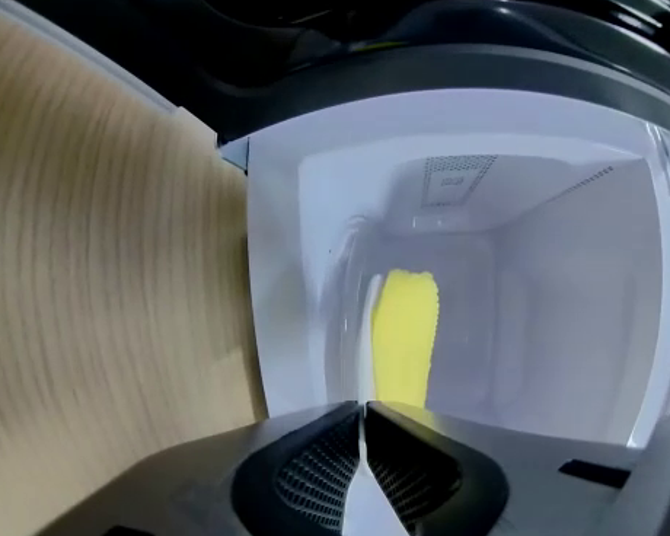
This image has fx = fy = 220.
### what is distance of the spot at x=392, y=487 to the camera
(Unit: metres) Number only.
0.068

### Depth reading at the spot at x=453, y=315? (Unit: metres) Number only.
0.281

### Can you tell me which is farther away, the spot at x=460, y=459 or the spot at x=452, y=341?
spot at x=452, y=341

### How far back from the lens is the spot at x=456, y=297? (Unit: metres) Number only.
0.280

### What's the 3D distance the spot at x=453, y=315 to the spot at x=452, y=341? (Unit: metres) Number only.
0.040

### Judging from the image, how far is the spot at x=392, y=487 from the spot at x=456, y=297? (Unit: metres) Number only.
0.265

